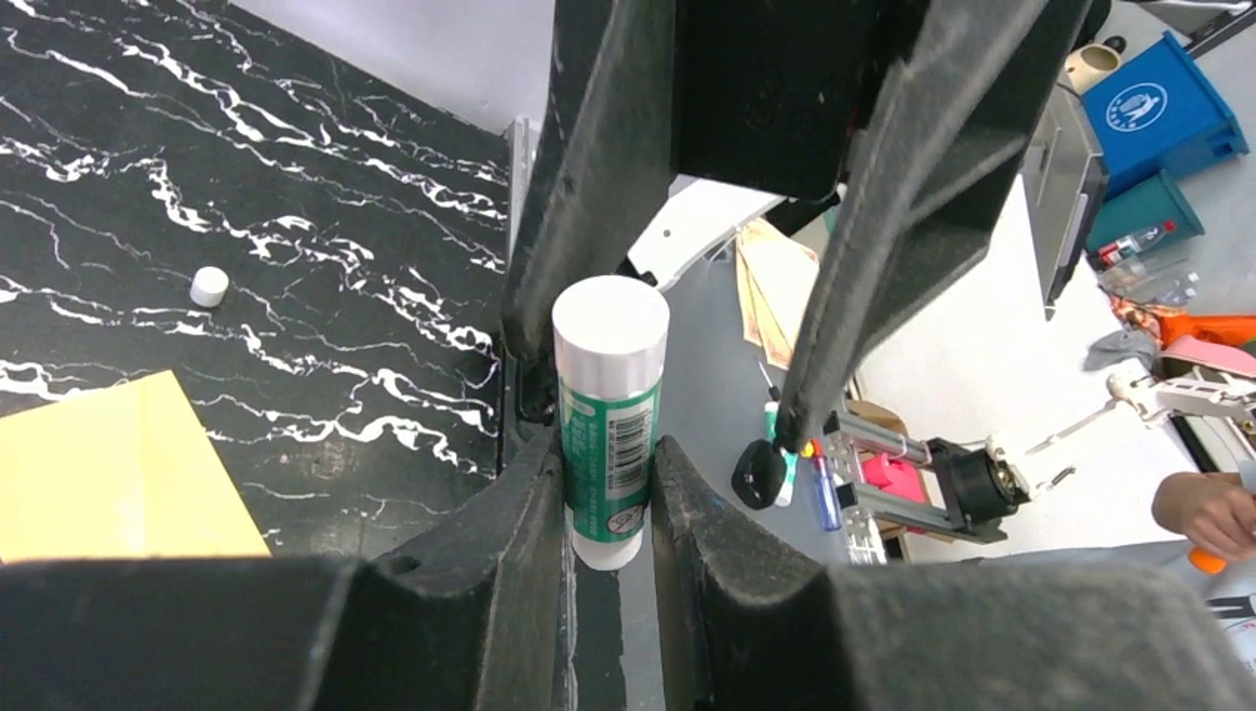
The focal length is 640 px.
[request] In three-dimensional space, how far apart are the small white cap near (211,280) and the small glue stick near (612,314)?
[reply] roughly 0.43 m
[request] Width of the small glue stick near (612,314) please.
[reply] 0.02 m
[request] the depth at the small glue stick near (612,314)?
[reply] About 0.11 m.
